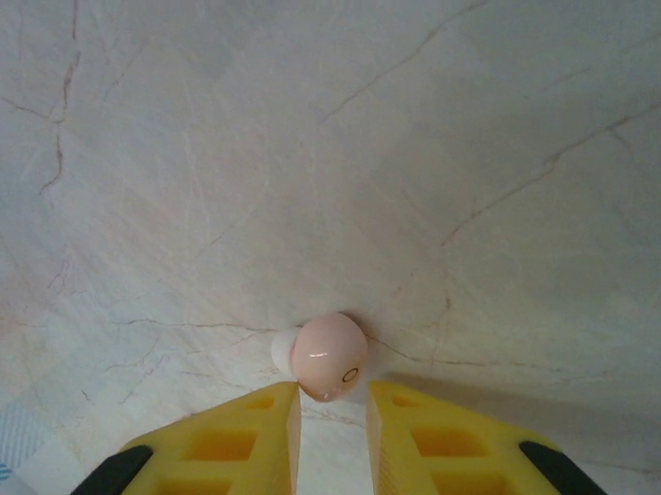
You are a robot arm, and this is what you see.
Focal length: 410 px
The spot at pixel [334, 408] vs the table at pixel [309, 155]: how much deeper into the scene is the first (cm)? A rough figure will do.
4 cm
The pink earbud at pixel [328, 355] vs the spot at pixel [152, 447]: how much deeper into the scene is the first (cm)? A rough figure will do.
2 cm
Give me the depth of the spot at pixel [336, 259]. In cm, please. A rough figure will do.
8 cm
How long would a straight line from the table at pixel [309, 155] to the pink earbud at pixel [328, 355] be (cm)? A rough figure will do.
4 cm
